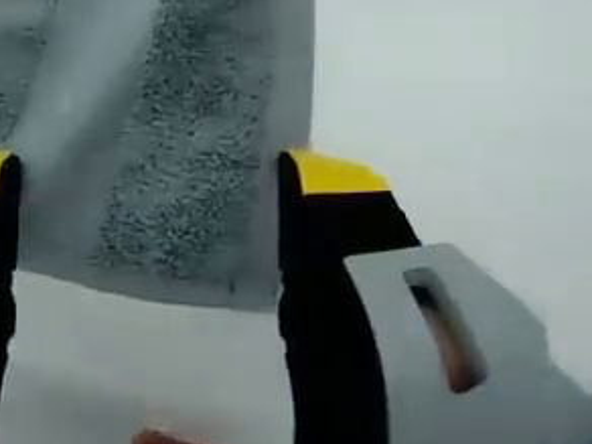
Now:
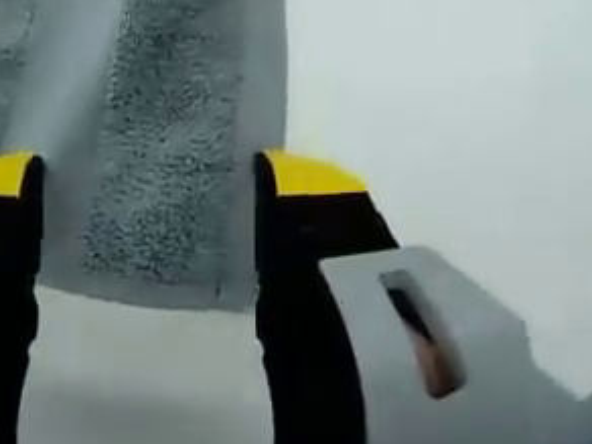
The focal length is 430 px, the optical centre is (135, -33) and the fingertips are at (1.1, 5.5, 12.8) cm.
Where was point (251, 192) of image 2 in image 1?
[275, 189]
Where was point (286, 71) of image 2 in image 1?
[313, 74]
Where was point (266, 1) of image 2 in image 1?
[297, 2]
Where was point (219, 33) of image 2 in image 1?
[251, 30]
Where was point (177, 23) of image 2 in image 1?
[211, 16]
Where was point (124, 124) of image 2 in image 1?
[151, 114]
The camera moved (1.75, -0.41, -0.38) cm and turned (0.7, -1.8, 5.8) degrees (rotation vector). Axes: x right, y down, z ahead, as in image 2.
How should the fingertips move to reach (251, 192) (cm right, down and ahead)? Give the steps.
Match in image 1: (275, 189)
Lens distortion: too large to triangulate
Depth ~ 11.6 cm
Right of the camera ~ 3.6 cm
Down from the camera ~ 6.9 cm
Offset = (right, down, depth) - fingertips = (3.6, 6.9, 11.6) - (1.1, 5.5, 12.8) = (2.5, 1.4, -1.2) cm
Would the fingertips close on that exact spot? maybe
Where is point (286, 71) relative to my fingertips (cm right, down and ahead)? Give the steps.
Match in image 1: (313, 74)
Lens distortion: too large to triangulate
Depth ~ 13.6 cm
Right of the camera ~ 5.1 cm
Down from the camera ~ 3.5 cm
Offset = (right, down, depth) - fingertips = (5.1, 3.5, 13.6) - (1.1, 5.5, 12.8) = (4.0, -2.0, 0.8) cm
Would the fingertips close on that exact spot? no
